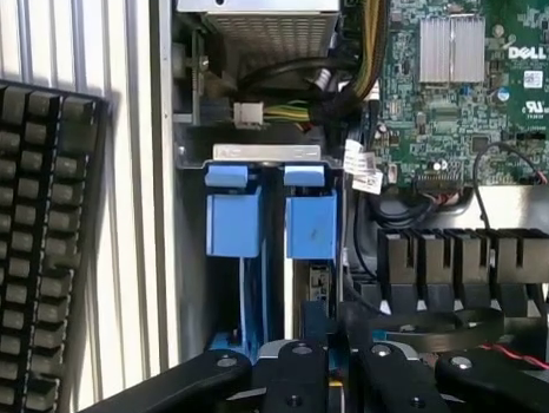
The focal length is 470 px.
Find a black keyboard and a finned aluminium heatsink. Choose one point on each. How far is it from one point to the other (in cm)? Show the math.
Black keyboard: pixel (12, 151), depth ≈ 32.0 cm
Finned aluminium heatsink: pixel (452, 41), depth ≈ 31.2 cm
Difference across the image ≈ 31.2 cm
Depth difference = 32.0 - 31.2 = 0.8 cm
Straight-line distance = √(difference across the image² + depth difference²) = √(31.2² + 0.8²) = 31.2 cm
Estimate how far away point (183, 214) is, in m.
0.191
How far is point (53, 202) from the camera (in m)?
0.326
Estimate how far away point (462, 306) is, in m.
0.257
